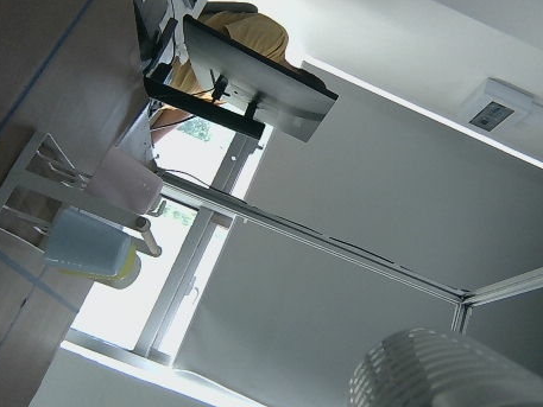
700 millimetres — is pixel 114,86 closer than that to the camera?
No.

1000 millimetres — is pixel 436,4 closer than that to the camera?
No.

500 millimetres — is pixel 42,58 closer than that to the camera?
No.

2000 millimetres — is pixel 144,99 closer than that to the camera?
Yes.

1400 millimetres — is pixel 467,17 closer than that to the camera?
No.

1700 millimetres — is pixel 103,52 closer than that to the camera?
Yes.

